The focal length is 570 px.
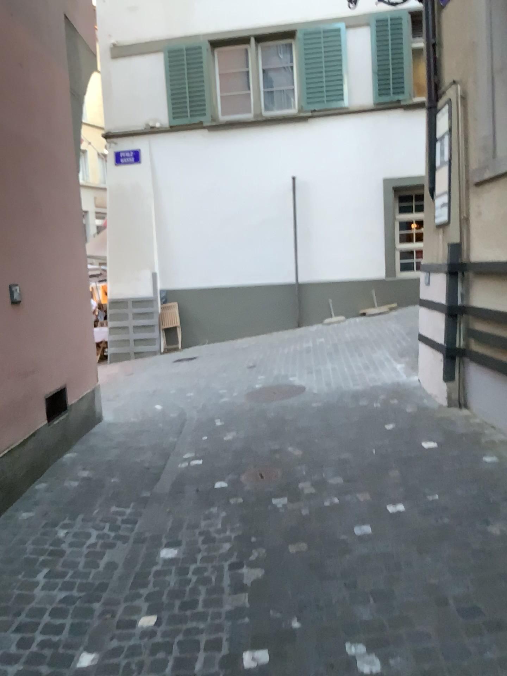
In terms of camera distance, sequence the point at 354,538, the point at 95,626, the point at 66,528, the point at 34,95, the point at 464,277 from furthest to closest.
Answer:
the point at 464,277 → the point at 34,95 → the point at 66,528 → the point at 354,538 → the point at 95,626

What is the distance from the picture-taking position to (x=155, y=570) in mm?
2846

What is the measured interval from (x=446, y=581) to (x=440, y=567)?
0.36 ft

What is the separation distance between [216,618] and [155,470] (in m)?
1.92

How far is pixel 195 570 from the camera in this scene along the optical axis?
2.82 m

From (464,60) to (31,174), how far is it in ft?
11.1

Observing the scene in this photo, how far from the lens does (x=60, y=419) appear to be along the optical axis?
4496 millimetres

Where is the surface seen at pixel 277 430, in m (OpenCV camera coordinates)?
(0.22, 0.87, 4.93)

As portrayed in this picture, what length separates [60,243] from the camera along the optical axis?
483 centimetres

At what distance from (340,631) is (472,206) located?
11.4 ft

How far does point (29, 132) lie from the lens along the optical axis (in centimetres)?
411

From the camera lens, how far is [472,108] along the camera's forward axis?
4348 mm

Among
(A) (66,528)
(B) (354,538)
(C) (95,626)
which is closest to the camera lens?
(C) (95,626)

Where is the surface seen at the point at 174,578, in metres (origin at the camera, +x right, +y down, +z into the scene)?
(-0.38, 1.21, 2.77)

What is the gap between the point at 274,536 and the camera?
122 inches

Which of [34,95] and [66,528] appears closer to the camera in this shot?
[66,528]

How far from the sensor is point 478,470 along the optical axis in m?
3.65

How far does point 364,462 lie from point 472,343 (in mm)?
1467

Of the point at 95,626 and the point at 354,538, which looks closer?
the point at 95,626

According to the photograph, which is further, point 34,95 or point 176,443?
point 176,443

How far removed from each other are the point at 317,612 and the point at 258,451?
212 cm

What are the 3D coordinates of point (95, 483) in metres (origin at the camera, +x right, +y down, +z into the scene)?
(-1.10, 1.07, 3.96)

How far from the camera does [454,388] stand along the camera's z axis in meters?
4.97
